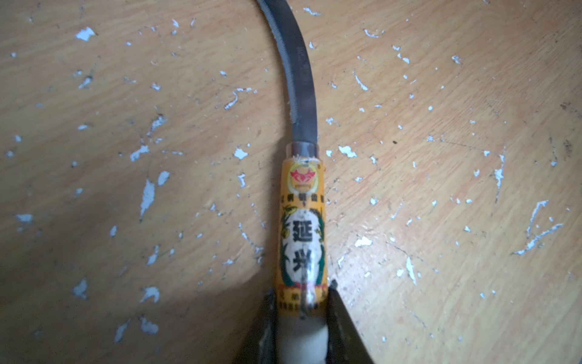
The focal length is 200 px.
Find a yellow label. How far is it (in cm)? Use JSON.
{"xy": [302, 272], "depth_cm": 7.6}
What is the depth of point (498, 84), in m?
0.16
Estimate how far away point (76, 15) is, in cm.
9.8
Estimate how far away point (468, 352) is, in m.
0.12
